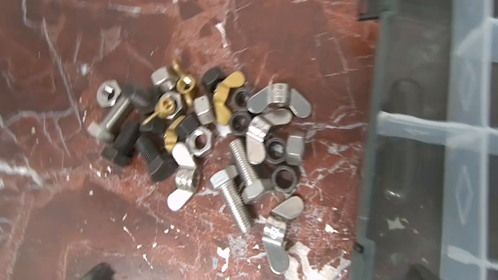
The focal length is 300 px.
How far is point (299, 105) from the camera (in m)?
0.263
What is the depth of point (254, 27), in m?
0.299
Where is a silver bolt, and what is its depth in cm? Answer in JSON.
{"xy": [223, 178], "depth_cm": 24.3}
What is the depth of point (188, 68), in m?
0.301
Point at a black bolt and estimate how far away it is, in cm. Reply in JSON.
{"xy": [161, 165], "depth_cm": 25.5}
